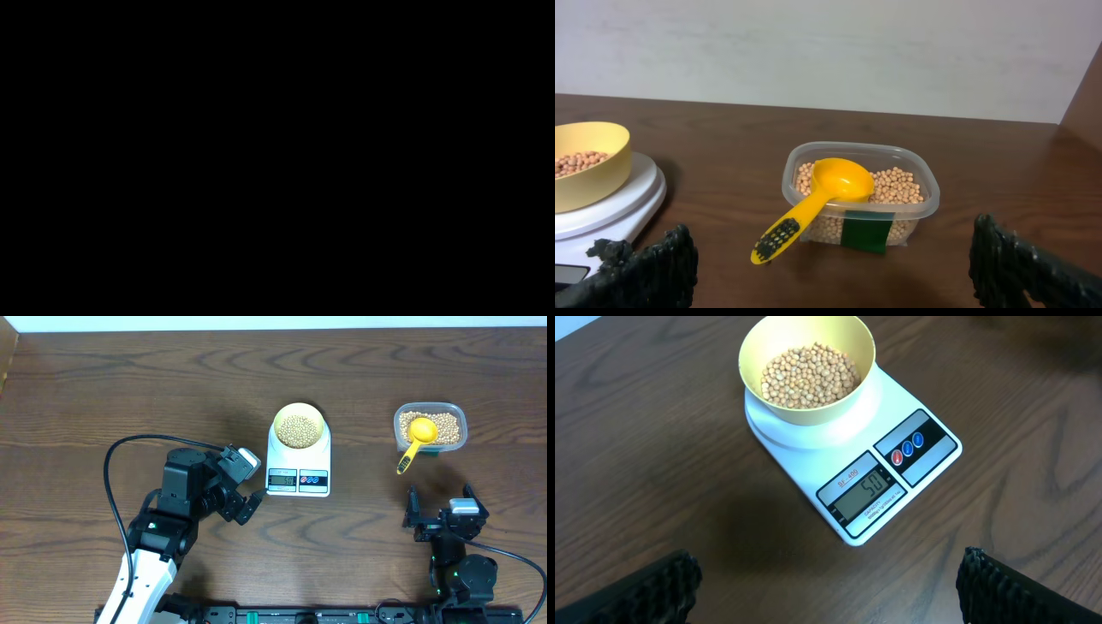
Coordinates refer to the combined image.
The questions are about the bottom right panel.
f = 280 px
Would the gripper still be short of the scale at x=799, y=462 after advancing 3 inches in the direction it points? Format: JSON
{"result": true}
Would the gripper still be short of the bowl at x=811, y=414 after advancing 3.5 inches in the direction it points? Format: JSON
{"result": true}
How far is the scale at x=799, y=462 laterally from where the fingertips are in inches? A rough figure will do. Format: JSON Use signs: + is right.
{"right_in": -1}
